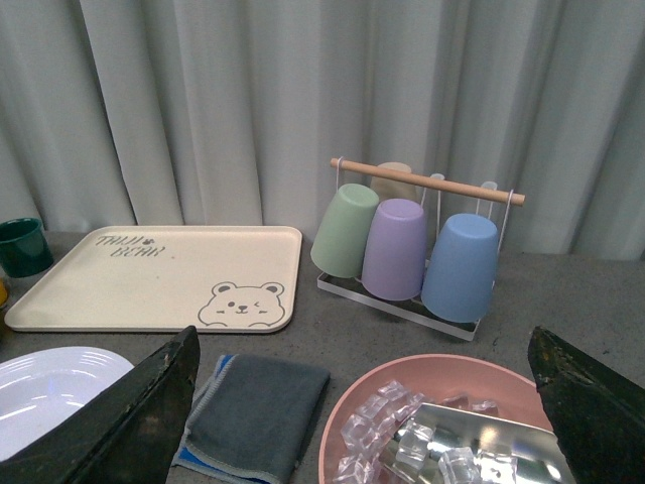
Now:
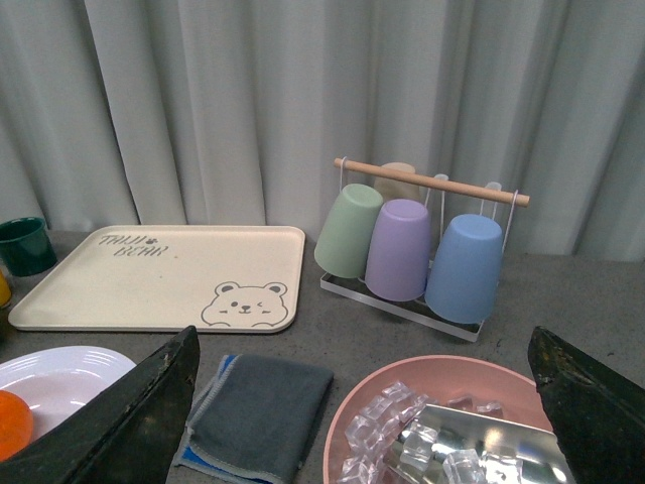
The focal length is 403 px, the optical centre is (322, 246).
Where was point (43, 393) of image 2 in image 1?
[40, 394]
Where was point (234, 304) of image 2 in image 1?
[231, 304]
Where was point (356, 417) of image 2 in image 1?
[352, 416]
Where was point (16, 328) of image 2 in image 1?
[13, 329]
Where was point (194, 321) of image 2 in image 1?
[191, 321]
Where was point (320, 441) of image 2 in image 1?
[317, 440]
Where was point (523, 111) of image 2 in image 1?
[519, 111]
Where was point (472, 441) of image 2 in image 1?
[467, 439]
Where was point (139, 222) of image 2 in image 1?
[136, 223]
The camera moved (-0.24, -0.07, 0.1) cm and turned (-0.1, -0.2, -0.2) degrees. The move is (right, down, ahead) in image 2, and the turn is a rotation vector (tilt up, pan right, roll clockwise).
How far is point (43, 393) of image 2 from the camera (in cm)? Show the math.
Same point in image 1: (40, 394)
Lens distortion: small
With the camera's turn undone = (40, 394) rotated by (0.1, 0.2, 0.2) degrees = (42, 392)
Parallax in x = 42 - 43 = -1 px, too small to triangulate
Depth: about 41.9 cm
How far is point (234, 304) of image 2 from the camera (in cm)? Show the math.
Same point in image 1: (231, 304)
Lens distortion: small
With the camera's turn undone = (231, 304) rotated by (0.1, 0.2, 0.2) degrees = (232, 303)
Parallax in x = 232 - 234 = -2 px, too small to triangulate
Depth: about 56.1 cm
